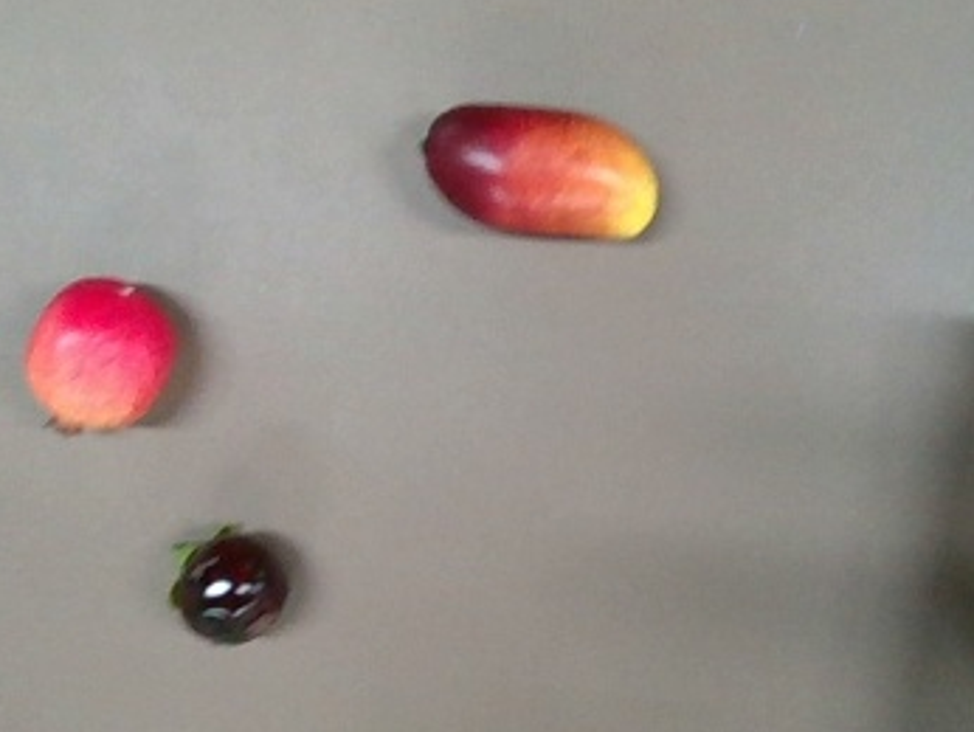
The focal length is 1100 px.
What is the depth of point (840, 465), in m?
0.602
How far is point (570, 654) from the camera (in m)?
0.620
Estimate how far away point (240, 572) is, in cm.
58.1
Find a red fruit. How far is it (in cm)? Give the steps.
Position in the image: (105, 339)
Edges: (101, 280), (101, 429)
Size in the image = 429 − 280 = 149 px
True size ≈ 7.7 cm
Distance from the camera = focal length × true size / size in the image = 1100 × 7.7 / 149 = 56.8 cm
